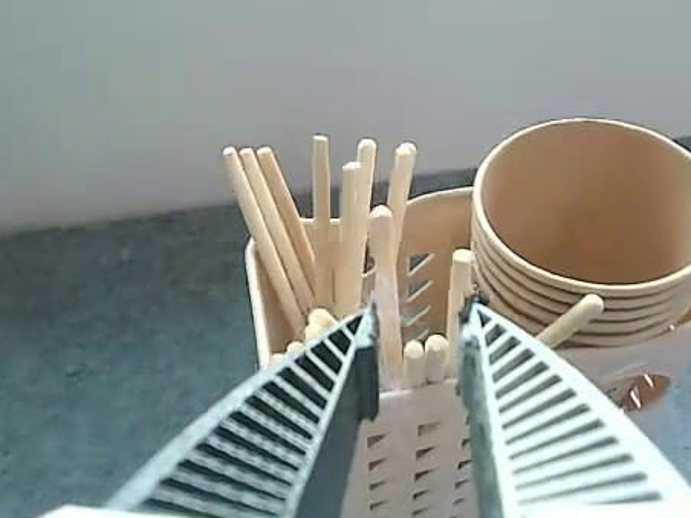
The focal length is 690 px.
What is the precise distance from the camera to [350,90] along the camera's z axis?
44.5 cm

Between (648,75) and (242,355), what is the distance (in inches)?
13.44

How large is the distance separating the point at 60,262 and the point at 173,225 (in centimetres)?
7.3

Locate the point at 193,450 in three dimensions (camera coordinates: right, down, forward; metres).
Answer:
(-0.020, 0.026, 0.098)

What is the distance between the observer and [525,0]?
41.9cm

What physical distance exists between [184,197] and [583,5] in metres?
0.296

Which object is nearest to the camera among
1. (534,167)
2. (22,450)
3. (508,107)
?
(534,167)

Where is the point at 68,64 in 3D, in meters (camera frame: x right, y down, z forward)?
(-0.158, -0.111, 0.404)

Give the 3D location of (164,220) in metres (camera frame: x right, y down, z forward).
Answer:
(-0.124, -0.027, 0.488)

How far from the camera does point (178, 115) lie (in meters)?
0.438

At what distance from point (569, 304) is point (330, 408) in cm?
10.5

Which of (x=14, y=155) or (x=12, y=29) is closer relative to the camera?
(x=12, y=29)

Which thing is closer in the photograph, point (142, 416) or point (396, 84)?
point (142, 416)

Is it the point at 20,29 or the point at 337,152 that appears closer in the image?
the point at 20,29

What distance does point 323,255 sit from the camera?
248 millimetres

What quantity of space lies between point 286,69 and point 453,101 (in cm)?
11.7

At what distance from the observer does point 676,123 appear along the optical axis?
1.683 ft

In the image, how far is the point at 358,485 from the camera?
0.236m

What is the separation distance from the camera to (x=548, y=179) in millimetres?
243

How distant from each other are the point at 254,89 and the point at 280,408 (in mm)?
353

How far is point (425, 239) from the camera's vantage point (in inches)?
10.11

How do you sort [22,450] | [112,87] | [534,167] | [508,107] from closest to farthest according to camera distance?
1. [534,167]
2. [22,450]
3. [112,87]
4. [508,107]

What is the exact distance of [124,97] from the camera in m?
0.424
